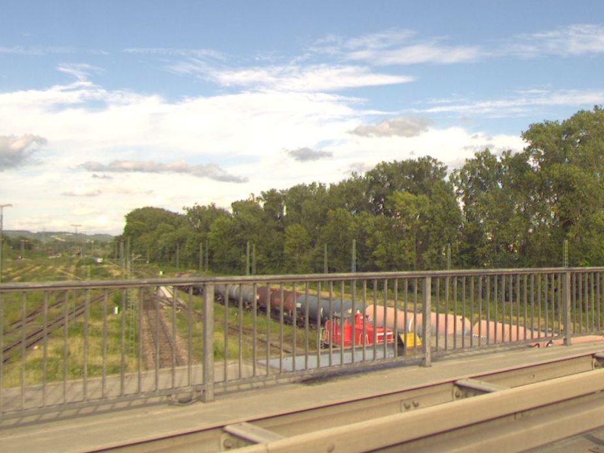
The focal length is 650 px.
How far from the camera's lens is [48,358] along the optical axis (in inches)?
2096

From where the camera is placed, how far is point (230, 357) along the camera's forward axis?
203ft

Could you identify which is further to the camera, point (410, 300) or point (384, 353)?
point (384, 353)

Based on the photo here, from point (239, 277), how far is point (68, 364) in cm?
5225

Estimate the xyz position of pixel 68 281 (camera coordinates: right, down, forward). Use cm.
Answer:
(-162, 37, 475)

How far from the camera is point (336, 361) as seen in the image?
58.0 metres

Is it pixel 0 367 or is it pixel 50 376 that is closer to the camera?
pixel 50 376

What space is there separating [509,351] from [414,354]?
14807 mm

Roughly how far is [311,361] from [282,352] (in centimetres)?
678

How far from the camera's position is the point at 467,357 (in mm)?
53060

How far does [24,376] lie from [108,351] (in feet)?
44.6

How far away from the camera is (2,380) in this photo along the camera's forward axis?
51.6 m

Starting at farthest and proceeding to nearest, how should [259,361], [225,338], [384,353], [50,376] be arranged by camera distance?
[225,338] > [259,361] > [384,353] > [50,376]

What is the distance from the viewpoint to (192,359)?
60895mm

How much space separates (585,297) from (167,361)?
55.9m

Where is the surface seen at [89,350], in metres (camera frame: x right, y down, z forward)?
(-19.22, 10.87, 61.99)

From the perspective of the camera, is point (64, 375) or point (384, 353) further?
point (384, 353)

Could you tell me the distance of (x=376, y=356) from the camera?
5414 cm

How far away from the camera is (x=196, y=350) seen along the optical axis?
65986 mm

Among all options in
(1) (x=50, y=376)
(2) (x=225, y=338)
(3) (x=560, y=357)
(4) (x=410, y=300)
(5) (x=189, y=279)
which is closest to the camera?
(5) (x=189, y=279)

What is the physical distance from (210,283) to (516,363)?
4850 cm

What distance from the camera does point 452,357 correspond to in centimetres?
5117

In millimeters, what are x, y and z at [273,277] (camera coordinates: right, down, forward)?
(-232, 427, 5707)
